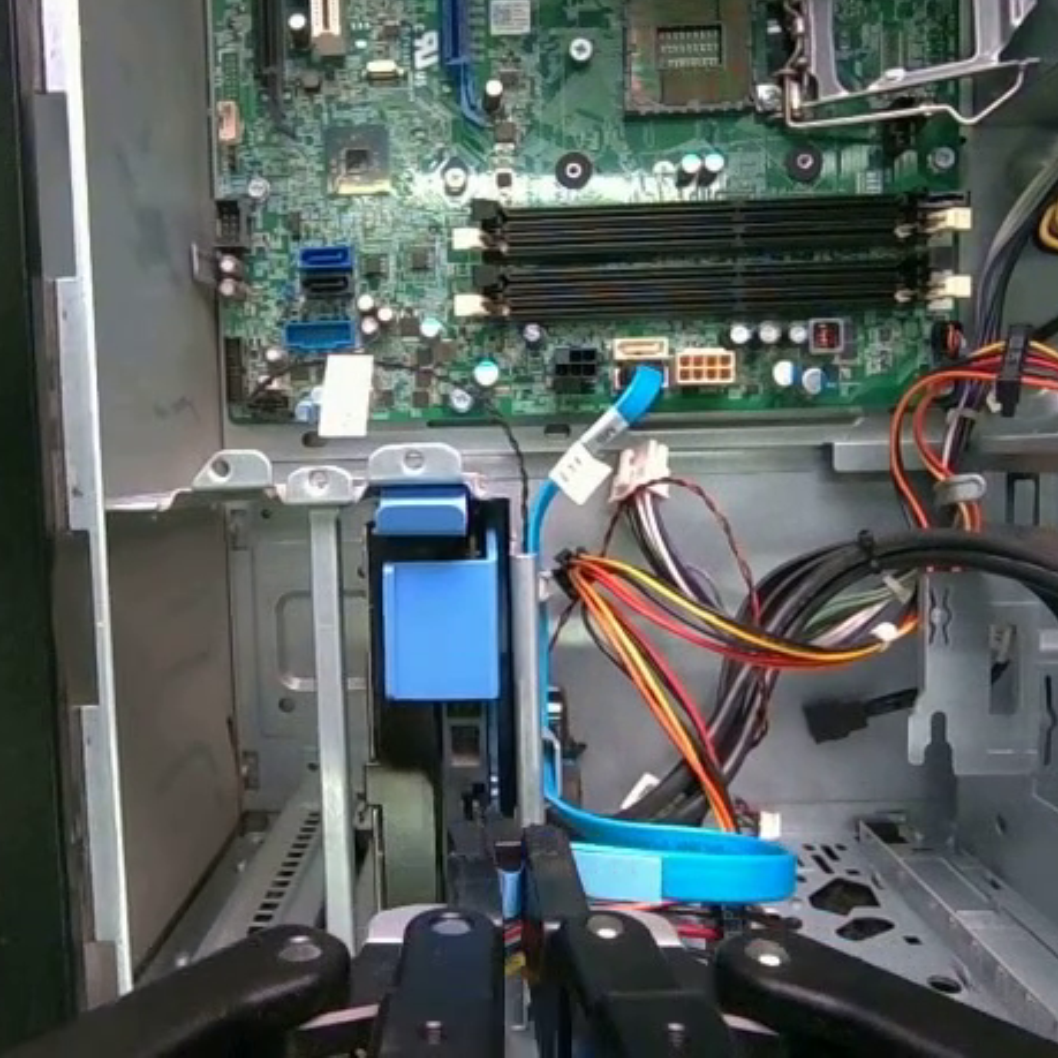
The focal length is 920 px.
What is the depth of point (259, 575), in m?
0.326
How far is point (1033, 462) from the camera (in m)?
0.255
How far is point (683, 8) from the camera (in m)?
0.292
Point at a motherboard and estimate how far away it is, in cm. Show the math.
Pixel: (517, 176)
Edge pixels: (217, 187), (960, 187)
Span in the image = 960 − 217 = 743 px
Actual span ≈ 24.2 cm
Distance from the camera = focal length × actual span / span in the image = 920 × 24.2 / 743 = 30.0 cm
